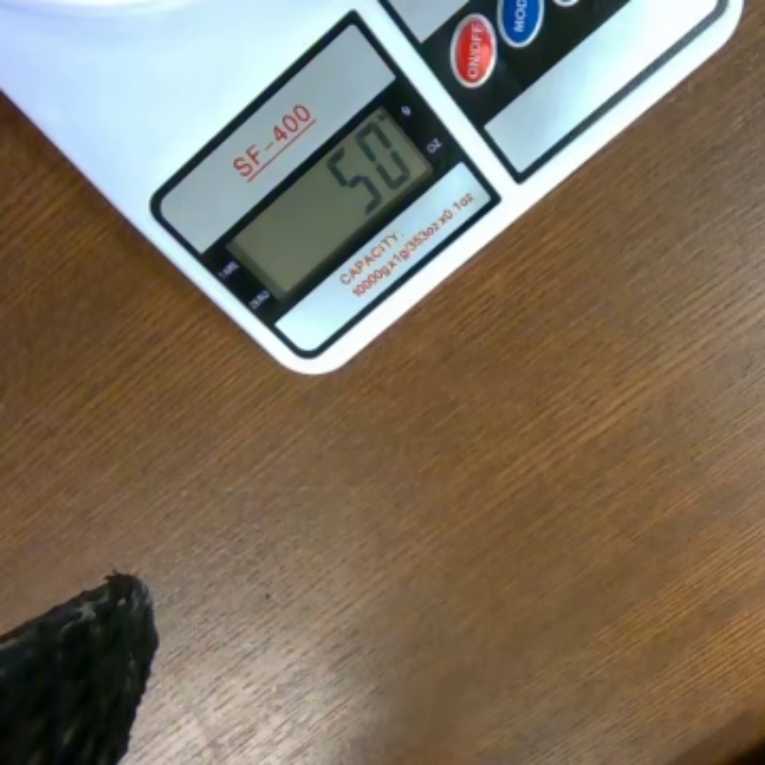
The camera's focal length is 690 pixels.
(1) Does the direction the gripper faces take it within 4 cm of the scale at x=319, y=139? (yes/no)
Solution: no
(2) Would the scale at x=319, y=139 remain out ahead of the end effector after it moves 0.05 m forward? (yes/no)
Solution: yes
